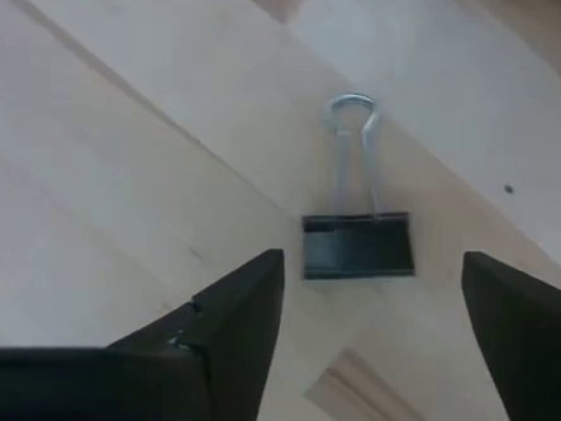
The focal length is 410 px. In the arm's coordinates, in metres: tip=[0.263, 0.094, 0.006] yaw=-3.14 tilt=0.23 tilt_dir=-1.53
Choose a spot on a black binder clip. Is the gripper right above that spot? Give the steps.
Black binder clip: pixel (355, 244)
Going straight down, the gripper lands at: (372, 251)
Gap right in the picture ≈ -0.005 m
Gap up in the picture ≈ 0.002 m
Picture right, in the arm's axes = (cos(yaw), sin(yaw)) = (cos(-3.14), sin(-3.14)) = (-1.000, -0.002)
Picture up, in the arm's axes = (-sin(yaw), cos(yaw)) = (0.002, -1.000)
Move = gap right × picture right + gap up × picture up = -0.005 × (-1.000, -0.002) + 0.002 × (0.002, -1.000) = (0.005, -0.002) m
Target = tip + move = (0.263, 0.094) + (0.005, -0.002) = (0.268, 0.092) m
Distance to move = √(0.005² + (-0.002)²) = 0.005 m
Lined up (within 0.02 m)? 0.005 < 0.02, so yes
